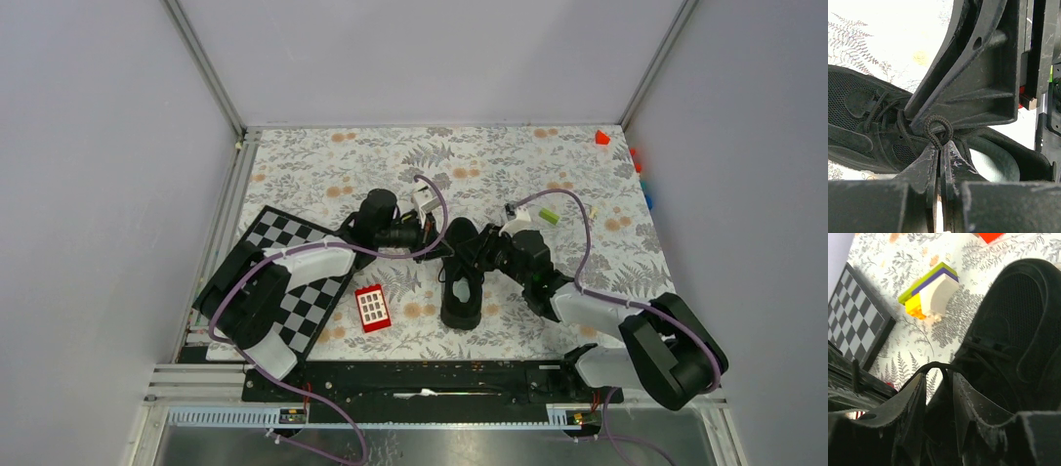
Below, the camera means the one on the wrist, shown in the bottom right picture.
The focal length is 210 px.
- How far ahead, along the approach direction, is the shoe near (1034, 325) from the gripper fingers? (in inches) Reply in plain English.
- The axial distance from the jaws to the shoe near (1034, 325) is 1.2 inches.
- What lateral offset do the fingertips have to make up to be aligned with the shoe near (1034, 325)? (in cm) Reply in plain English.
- In the left-right direction, the shoe near (1034, 325) is displaced from the claw by 6.8 centimetres to the right.
